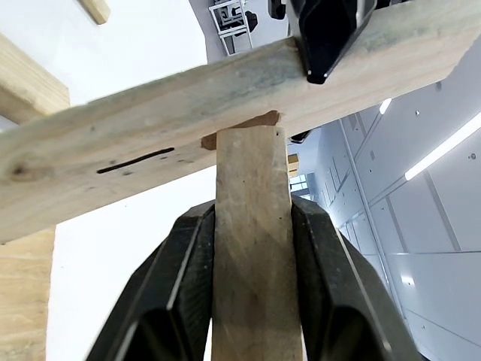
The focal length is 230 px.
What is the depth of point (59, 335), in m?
0.137
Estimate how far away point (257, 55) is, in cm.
7.7
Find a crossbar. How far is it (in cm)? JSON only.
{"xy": [252, 172], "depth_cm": 8.8}
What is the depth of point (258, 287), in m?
0.073
